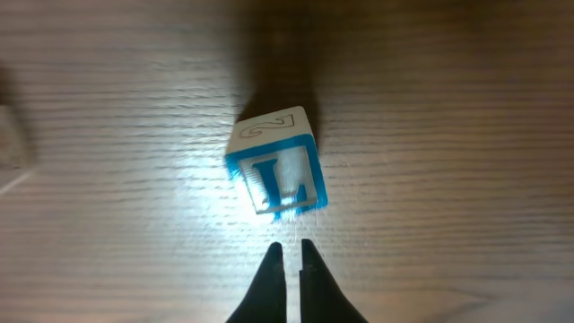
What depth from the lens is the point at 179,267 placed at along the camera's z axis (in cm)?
15.4

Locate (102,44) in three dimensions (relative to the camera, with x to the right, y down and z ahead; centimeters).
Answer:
(-6.6, -4.2, 10.5)

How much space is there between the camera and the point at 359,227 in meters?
0.15

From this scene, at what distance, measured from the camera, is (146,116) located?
0.386 ft

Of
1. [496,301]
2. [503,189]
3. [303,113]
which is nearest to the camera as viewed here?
[303,113]

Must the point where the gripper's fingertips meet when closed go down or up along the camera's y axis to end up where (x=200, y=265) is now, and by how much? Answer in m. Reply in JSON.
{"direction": "down", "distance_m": 0.021}

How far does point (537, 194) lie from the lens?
0.471ft

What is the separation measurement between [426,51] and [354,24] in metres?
0.03

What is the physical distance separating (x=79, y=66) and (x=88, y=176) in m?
0.05

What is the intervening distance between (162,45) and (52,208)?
0.10m

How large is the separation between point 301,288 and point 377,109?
82mm

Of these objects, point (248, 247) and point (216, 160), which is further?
point (248, 247)

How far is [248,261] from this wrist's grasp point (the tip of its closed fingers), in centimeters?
6.5

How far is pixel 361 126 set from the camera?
12.4 cm

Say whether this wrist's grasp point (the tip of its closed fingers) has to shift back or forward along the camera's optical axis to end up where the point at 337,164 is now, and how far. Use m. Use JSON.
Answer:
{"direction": "forward", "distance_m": 0.036}

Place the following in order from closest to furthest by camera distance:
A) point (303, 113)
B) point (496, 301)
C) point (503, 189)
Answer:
point (303, 113) → point (503, 189) → point (496, 301)

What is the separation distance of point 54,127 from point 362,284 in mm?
169

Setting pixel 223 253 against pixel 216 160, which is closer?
pixel 216 160

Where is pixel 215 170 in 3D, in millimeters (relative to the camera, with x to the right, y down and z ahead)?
(-30, 4, 130)

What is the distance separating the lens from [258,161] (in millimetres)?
88

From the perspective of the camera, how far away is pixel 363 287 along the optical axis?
0.545ft

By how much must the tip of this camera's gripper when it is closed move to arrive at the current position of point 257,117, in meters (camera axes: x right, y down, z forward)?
(-0.010, -0.052, 0.023)

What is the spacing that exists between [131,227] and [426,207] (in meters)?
0.14

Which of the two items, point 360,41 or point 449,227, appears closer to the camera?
point 360,41

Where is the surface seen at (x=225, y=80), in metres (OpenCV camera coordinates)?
(-0.023, -0.031, 0.113)

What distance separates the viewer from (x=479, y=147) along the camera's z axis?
13.1 cm

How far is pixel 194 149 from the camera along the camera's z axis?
4.91 inches
